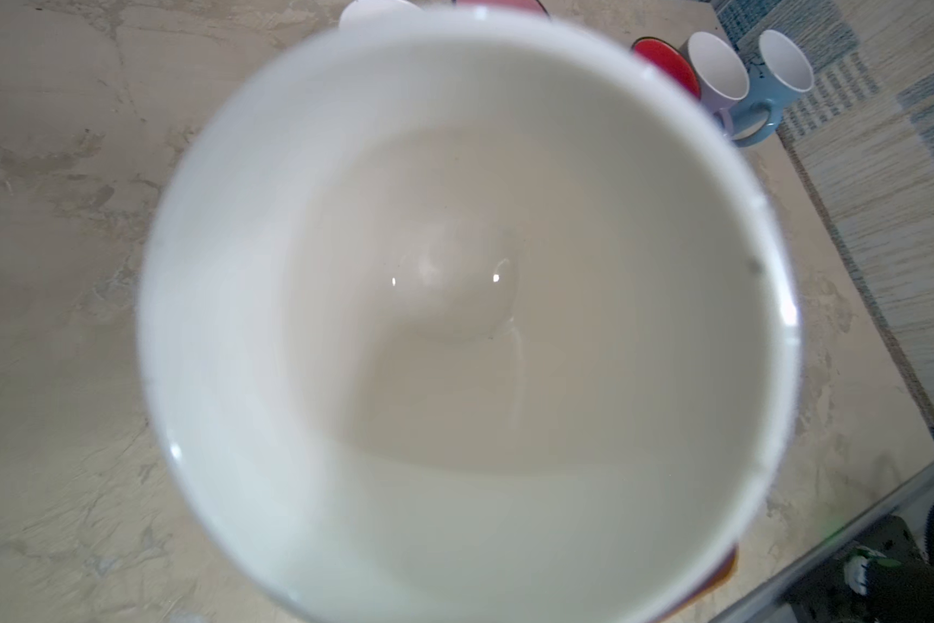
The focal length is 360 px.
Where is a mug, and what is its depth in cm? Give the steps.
Pixel: (782, 77)
Endpoints: (752, 144), (793, 42)
Size in pixels = sqrt((793 - 752)**2 + (144 - 42)**2) = 110 px
Physical size ~ 12.5 cm
Depth = focal length * physical size / size in pixels = 360 * 12.5 / 110 = 40.9 cm
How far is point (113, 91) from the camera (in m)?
0.297
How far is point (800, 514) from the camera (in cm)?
37.4
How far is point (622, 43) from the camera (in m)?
0.515
